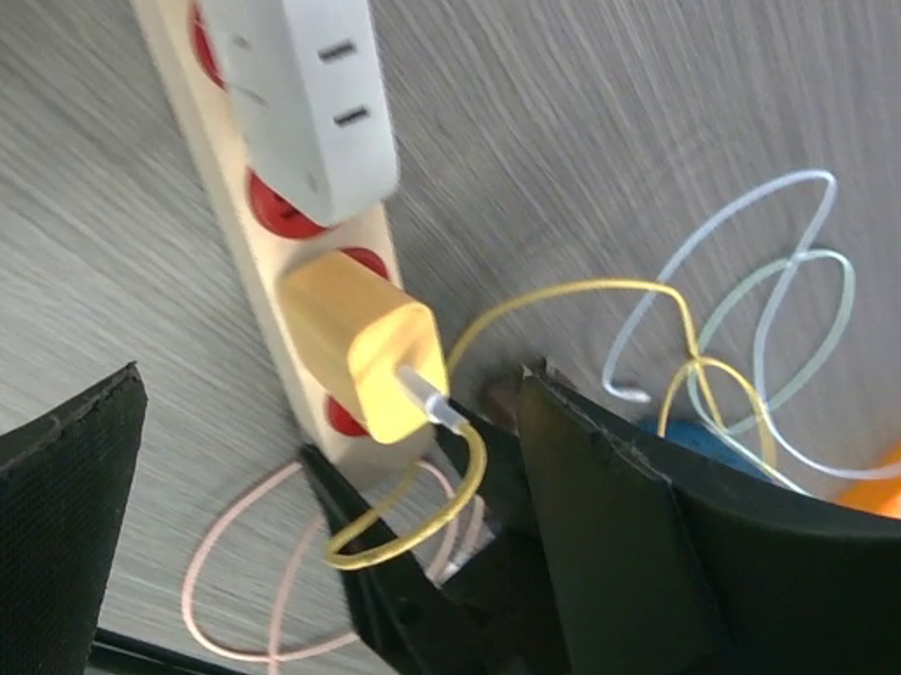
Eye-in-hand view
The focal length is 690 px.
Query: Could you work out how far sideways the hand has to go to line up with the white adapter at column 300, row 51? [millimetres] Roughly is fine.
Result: 6 to the left
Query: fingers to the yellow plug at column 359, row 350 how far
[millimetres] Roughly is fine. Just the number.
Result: 30
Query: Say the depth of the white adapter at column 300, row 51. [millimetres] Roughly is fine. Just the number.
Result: 124
